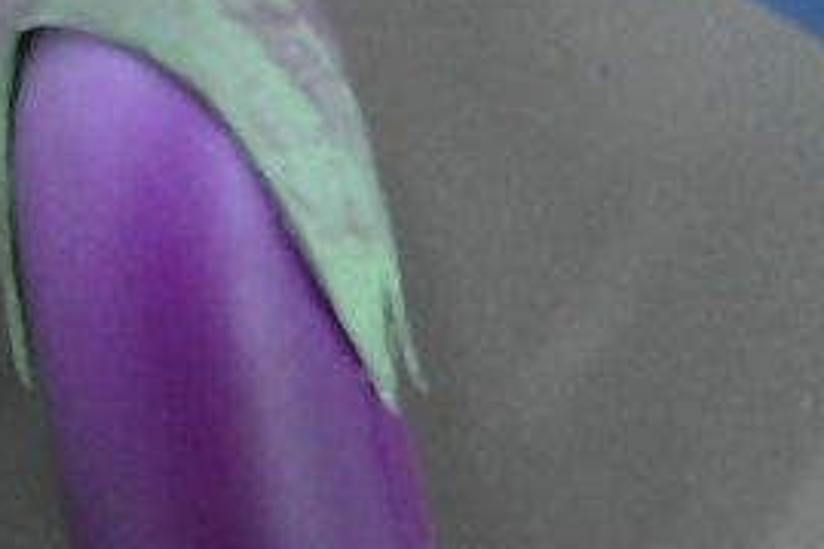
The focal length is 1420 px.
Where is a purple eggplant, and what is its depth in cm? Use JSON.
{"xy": [206, 323], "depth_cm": 12.9}
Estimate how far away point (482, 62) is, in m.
0.163
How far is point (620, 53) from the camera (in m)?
0.162
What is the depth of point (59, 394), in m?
0.135
